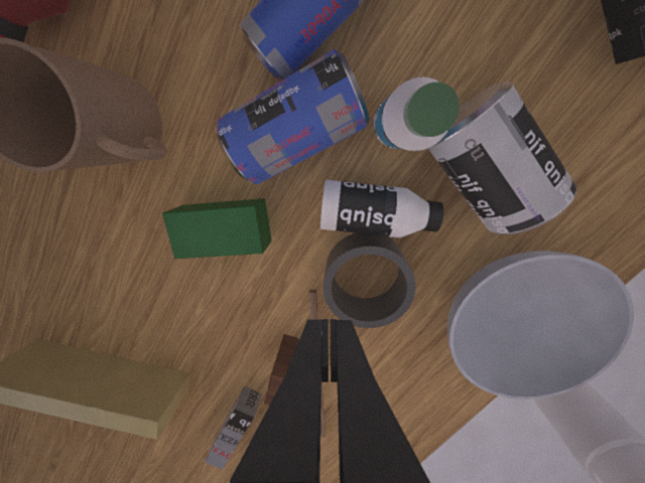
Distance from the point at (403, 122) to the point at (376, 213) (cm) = 9.2 centimeters
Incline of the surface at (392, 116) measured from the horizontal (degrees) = 65 degrees
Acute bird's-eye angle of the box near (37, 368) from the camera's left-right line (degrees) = 12 degrees
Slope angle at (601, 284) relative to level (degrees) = 69 degrees
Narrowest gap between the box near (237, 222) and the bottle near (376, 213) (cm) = 6.1 centimeters
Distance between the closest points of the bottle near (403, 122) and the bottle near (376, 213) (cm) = 3.5 centimeters
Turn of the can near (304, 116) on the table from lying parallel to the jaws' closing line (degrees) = 26 degrees
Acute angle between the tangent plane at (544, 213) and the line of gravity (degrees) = 83 degrees
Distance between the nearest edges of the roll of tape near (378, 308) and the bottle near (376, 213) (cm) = 0.5 centimeters
